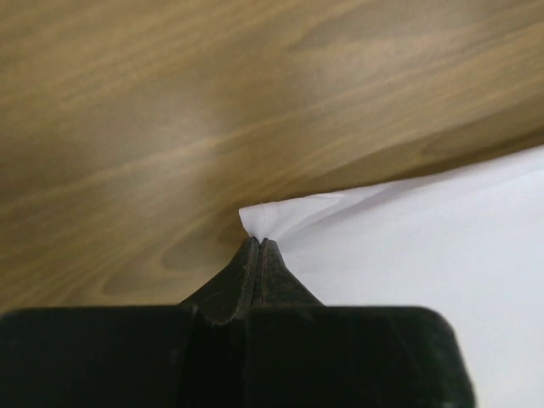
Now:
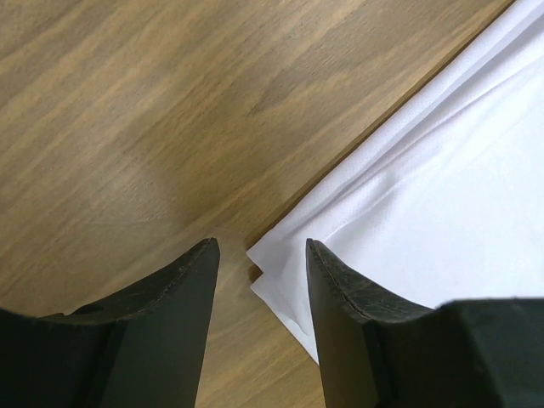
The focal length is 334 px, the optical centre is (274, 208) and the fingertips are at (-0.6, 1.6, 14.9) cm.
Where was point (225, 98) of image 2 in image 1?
[267, 24]
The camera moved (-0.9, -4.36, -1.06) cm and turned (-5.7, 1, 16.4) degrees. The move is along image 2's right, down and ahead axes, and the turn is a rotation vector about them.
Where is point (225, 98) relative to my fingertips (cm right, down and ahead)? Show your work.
In image 1: (267, 24)
Lens distortion: small
With the camera's turn undone = (267, 24) rotated by (5.7, -1, -16.4) degrees = (201, -11)
Disparity in y = -11 - 98 = -109 px
Pixels from centre = -11 - 208 = -219 px
Depth = (focal length * move down - pixels from centre * move ahead) / disparity = (334 * (-4.36) - (-219) * (-1.06)) / (-109) = (-1456.24 - 232.14) / (-109) = -1688.38 / (-109) = 15.5 cm
Right of the camera = (x - centre x) * depth / focal length = (225 - 274) * 15.5 / 334 = -2.3 cm
Down from the camera = (y - centre y) * depth / focal length = (98 - 208) * 15.5 / 334 = -5.1 cm
Offset = (right, down, depth) - fingertips = (-2.3, -5.1, 15.5) - (-0.6, 1.6, 14.9) = (-1.7, -6.7, 0.6) cm
Would closing now pinch that exact spot? no
